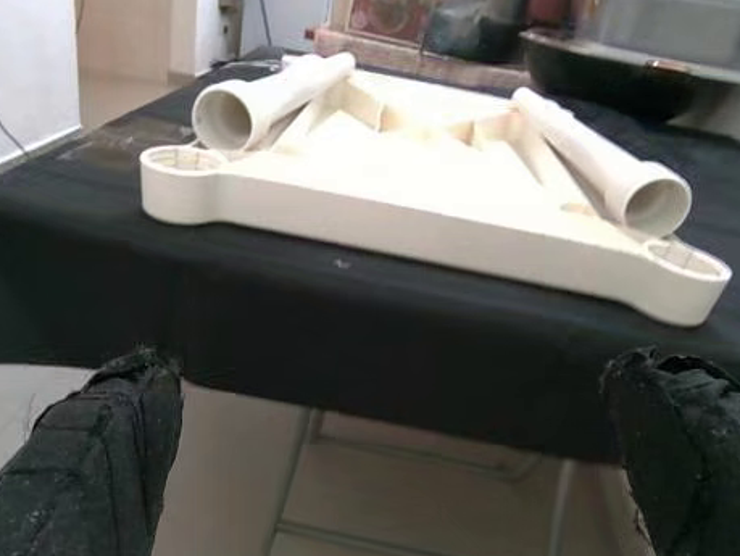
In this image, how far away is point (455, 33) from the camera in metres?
1.487

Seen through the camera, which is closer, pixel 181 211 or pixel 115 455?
pixel 115 455

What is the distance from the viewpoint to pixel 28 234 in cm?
40.0

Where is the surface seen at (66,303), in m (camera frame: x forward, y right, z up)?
(0.413, -0.197, -0.017)

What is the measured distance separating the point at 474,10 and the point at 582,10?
0.306 m

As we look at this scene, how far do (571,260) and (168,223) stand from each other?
0.260 m

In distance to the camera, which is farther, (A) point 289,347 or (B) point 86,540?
(A) point 289,347

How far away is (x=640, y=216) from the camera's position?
464mm

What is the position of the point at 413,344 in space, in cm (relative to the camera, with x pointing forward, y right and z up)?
(39.5, 2.6, -4.0)

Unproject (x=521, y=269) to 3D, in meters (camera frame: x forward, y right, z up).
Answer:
(0.424, 0.097, 0.005)

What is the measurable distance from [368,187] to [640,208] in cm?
19.4

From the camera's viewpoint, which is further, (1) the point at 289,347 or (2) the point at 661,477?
(1) the point at 289,347

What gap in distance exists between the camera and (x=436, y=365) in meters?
0.399

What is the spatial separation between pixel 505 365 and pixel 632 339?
7.6 cm

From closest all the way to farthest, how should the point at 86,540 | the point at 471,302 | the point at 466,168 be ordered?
the point at 86,540 → the point at 471,302 → the point at 466,168

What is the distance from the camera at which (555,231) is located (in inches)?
16.67

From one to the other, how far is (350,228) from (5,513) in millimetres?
367

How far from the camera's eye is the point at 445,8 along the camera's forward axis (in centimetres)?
146.8

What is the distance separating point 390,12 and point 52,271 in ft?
4.171

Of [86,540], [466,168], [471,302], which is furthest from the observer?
[466,168]

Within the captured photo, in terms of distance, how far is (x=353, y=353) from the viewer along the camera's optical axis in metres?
0.403

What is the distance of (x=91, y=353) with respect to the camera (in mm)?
426

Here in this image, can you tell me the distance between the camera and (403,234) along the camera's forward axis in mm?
421
